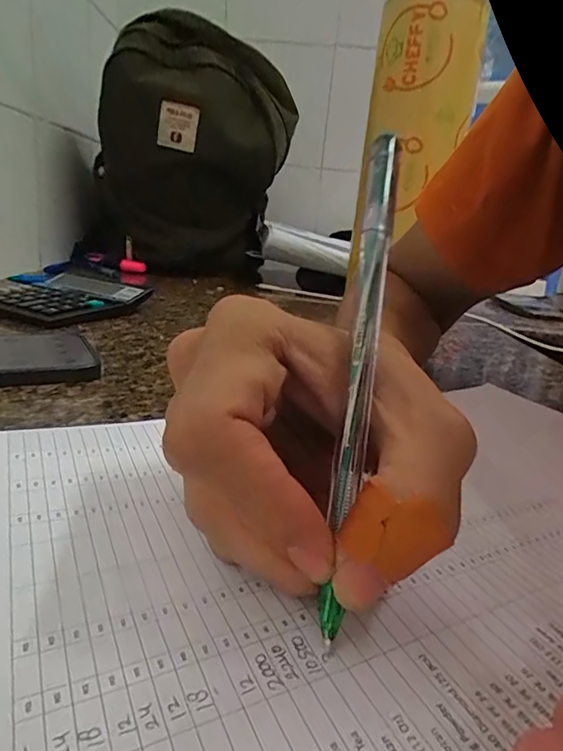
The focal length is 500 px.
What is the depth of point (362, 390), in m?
0.145
